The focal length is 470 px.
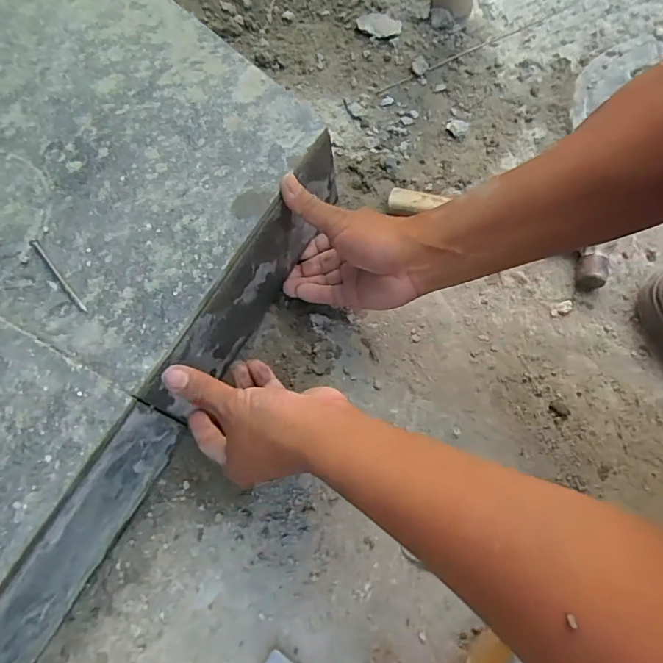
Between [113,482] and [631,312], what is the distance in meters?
0.53

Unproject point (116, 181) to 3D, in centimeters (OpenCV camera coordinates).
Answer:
(-17.4, -12.1, 38.1)

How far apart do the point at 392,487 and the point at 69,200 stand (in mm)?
333

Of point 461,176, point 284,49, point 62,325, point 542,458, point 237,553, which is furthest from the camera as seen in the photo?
point 284,49

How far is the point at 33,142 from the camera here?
0.41m

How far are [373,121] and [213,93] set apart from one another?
0.30m

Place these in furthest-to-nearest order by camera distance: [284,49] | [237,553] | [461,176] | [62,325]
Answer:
[284,49], [461,176], [237,553], [62,325]

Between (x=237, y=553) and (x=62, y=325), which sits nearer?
(x=62, y=325)

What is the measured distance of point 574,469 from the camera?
445 millimetres

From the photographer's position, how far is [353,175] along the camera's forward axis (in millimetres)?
600

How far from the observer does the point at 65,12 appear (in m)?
0.47

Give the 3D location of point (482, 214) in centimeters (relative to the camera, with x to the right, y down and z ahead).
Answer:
(10.8, -8.3, 33.6)

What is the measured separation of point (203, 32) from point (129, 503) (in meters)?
0.42

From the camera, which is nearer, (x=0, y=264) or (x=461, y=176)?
(x=0, y=264)

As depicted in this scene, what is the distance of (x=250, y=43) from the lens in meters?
0.71

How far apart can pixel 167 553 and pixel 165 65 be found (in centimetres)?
42.3

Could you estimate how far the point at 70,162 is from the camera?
1.289 ft

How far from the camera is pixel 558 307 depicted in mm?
512

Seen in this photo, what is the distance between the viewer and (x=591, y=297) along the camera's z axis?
20.44 inches

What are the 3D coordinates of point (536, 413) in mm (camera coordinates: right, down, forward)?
(199, 80, 459)

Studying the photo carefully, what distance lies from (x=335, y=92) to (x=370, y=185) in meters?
0.18

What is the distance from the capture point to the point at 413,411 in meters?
0.42

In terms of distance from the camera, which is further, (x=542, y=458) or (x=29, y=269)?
(x=542, y=458)
